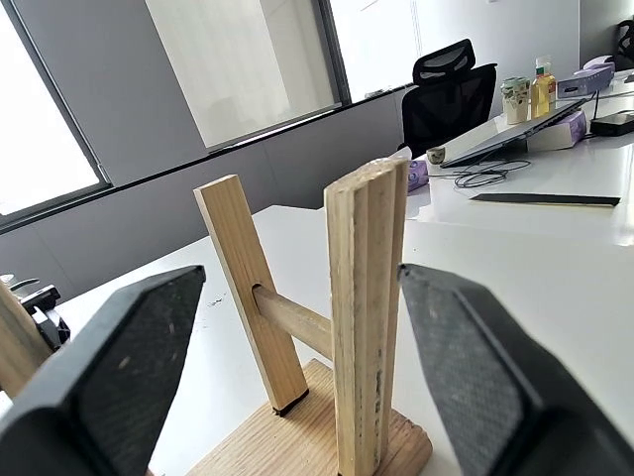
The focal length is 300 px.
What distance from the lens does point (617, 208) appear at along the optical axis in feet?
1.445

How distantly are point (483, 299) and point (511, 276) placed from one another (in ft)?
1.259

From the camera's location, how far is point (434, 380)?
0.079 metres

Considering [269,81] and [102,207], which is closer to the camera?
[102,207]

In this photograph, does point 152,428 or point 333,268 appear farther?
point 333,268

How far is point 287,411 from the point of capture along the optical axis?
0.924 feet

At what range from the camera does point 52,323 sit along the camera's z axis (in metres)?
0.225

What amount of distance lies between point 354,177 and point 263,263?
0.146m

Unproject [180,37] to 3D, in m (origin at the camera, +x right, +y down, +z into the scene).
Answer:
(-0.615, -1.041, 1.436)

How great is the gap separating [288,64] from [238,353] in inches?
71.33

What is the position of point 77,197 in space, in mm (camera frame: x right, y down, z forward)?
(-989, -245, 1285)

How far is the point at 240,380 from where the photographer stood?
0.359 metres

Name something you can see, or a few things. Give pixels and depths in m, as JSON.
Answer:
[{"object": "black office chair", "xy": [455, 75], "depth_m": 1.529}]

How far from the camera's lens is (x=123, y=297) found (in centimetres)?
7.1

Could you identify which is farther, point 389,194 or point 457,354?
point 389,194

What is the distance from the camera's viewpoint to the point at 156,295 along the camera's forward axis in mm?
74

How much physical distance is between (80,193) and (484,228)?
1.542m

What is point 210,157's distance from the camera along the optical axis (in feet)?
4.882
